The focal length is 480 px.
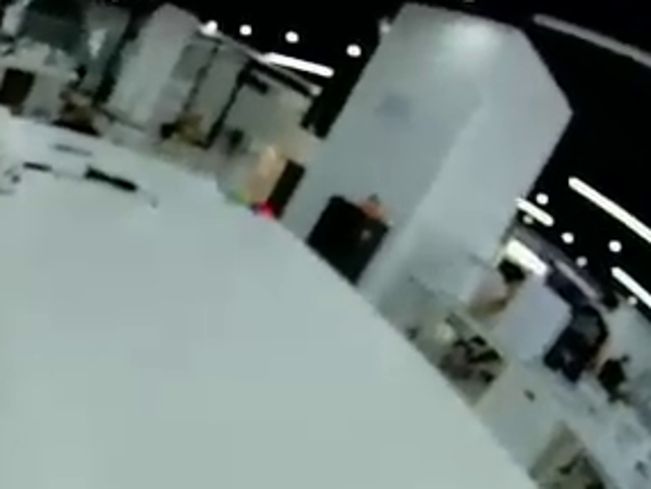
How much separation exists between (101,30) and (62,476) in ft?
18.67

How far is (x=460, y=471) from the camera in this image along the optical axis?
0.75 metres

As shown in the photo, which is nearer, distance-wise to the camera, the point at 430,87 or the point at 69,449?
the point at 69,449

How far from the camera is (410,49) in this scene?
2966 millimetres

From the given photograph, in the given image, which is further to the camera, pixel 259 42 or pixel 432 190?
pixel 259 42

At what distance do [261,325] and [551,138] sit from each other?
8.883 feet

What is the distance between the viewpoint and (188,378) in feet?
1.73

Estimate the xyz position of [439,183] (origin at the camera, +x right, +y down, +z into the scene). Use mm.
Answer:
(616, -342, 2539)

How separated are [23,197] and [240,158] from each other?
15.573 ft

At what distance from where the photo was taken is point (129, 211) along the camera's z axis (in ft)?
3.13

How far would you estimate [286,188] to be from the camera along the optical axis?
334.6 centimetres

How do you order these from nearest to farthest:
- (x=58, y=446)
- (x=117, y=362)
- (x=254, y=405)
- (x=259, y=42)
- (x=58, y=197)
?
(x=58, y=446), (x=117, y=362), (x=254, y=405), (x=58, y=197), (x=259, y=42)

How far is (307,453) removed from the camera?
52.9cm

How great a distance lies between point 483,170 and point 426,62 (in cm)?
74.8

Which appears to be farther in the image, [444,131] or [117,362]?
[444,131]

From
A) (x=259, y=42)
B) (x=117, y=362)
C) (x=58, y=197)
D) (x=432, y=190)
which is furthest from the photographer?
(x=259, y=42)

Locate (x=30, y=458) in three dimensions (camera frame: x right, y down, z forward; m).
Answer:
(-0.223, 0.157, 0.290)

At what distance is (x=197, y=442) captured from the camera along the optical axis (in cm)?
43.4

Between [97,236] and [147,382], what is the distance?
0.38m

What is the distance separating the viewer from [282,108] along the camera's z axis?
5.35m

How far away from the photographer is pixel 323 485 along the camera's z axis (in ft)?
1.61

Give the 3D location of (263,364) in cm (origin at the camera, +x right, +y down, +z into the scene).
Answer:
(-8.7, 17.2, 67.1)

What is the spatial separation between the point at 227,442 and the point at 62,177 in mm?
773
